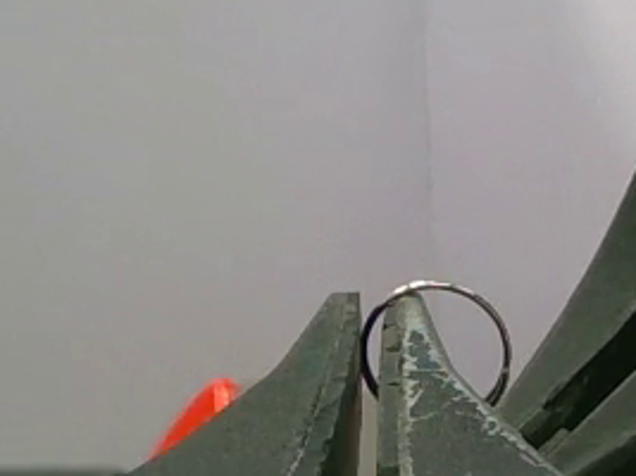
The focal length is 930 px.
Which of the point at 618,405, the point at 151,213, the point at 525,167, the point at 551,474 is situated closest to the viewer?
the point at 551,474

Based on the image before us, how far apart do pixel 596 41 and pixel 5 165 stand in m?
0.504

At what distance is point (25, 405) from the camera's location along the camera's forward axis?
682 mm

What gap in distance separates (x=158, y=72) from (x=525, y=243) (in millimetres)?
376

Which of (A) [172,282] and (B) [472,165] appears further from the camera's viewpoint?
(B) [472,165]

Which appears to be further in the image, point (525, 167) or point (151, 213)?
point (525, 167)

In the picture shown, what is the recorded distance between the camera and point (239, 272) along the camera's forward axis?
80.4cm

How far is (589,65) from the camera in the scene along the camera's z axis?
815mm

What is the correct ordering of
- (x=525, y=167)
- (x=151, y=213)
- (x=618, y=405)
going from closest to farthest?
(x=618, y=405)
(x=151, y=213)
(x=525, y=167)

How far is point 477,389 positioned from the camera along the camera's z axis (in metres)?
0.924

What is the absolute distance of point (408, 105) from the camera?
0.943 meters

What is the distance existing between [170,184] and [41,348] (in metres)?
0.158

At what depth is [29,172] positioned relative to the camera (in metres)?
0.680

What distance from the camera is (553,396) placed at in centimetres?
16.3

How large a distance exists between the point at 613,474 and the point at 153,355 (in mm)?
624

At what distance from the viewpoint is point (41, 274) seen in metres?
0.688

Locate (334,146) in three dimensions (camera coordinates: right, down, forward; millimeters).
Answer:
(17, -87, 875)

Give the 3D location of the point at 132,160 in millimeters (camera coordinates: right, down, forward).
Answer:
(-141, -61, 733)

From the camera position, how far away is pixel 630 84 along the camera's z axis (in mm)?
786

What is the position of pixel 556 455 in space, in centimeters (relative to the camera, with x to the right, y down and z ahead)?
(4.0, 3.6, 15.3)

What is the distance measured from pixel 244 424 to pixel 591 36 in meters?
0.787

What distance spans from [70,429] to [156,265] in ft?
0.443
